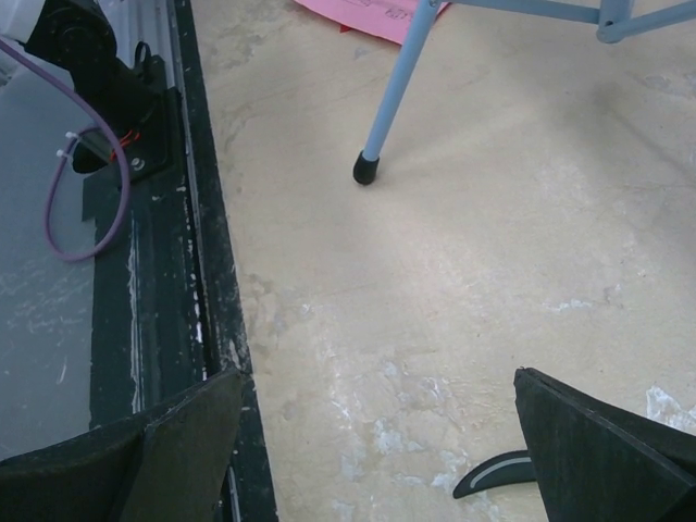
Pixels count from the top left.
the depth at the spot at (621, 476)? 7.8cm
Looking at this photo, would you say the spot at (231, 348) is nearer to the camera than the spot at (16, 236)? Yes
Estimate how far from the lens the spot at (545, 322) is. 29.8cm
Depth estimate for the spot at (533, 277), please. 31.4cm
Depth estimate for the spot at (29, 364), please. 46.4cm
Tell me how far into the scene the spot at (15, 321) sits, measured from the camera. 50.1cm
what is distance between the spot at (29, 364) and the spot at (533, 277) 46.0cm
